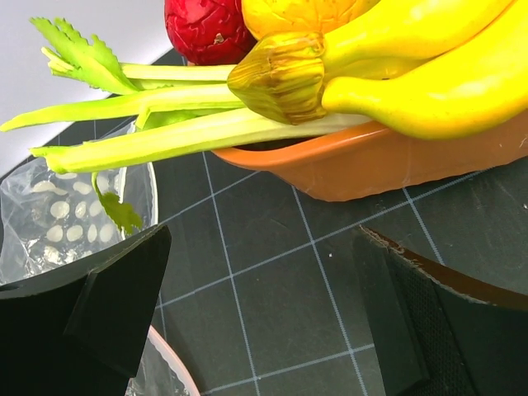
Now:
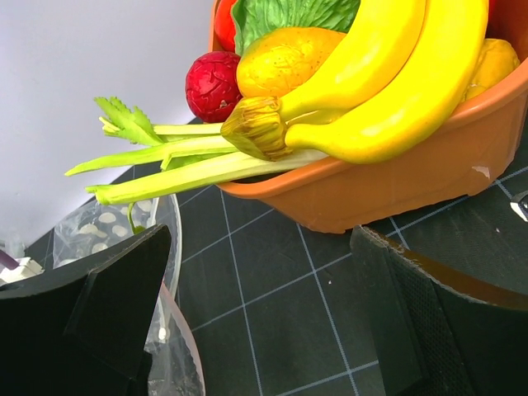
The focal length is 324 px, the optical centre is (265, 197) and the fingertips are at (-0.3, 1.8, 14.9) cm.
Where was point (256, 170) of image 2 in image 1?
[268, 135]
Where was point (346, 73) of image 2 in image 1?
[431, 6]
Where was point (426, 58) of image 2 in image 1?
out of view
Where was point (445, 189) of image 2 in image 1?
[481, 160]
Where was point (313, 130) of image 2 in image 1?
[367, 89]
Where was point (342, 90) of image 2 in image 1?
[423, 32]
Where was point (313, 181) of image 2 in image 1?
[339, 153]
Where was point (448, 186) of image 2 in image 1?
[485, 157]
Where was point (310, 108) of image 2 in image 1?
[368, 55]
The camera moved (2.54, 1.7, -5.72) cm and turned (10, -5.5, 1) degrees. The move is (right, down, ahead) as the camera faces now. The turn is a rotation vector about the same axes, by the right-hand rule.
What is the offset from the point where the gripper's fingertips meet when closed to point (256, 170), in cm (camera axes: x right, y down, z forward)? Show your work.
Same point in image 1: (268, 135)
Lens distortion: small
Without the rotation = (268, 135) rotated by (-10, 5.5, -1) degrees = (298, 192)
Shift in x = 298 − 256 = 42 px
Pixels from centre = 298 − 265 = 33 px
Depth = (focal length × move right − pixels from centre × move ahead) / shift = (324 × 2.54 − 33 × (-5.72)) / 42 = (822.96 − (-188.76)) / 42 = 1011.72 / 42 = 24.1 cm
Right of the camera = (x − centre x) × depth / focal length = (256 − 265) × 24.1 / 324 = -0.7 cm
Down from the camera = (y − centre y) × depth / focal length = (170 − 197) × 24.1 / 324 = -2.0 cm
From the fingertips = (right, down, depth) − fingertips = (-0.7, -2.0, 24.1) − (-0.3, 1.8, 14.9) = (-0.4, -3.8, 9.2) cm
Would the fingertips close on that exact spot? no
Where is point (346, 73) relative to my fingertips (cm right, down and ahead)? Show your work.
Same point in image 1: (431, 6)
Lens distortion: small
Without the rotation = (431, 6) rotated by (-10, 5.5, -1) degrees = (453, 65)
Shift in x = 453 − 346 = 107 px
Pixels from centre = 453 − 265 = 188 px
Depth = (focal length × move right − pixels from centre × move ahead) / shift = (324 × 2.54 − 188 × (-5.72)) / 107 = (822.96 − (-1075.36)) / 107 = 1898.32 / 107 = 17.7 cm
Right of the camera = (x − centre x) × depth / focal length = (346 − 265) × 17.7 / 324 = 4.4 cm
Down from the camera = (y − centre y) × depth / focal length = (73 − 197) × 17.7 / 324 = -6.8 cm
From the fingertips = (right, down, depth) − fingertips = (4.4, -6.8, 17.7) − (-0.3, 1.8, 14.9) = (4.7, -8.6, 2.8) cm
Would the fingertips close on that exact spot? no
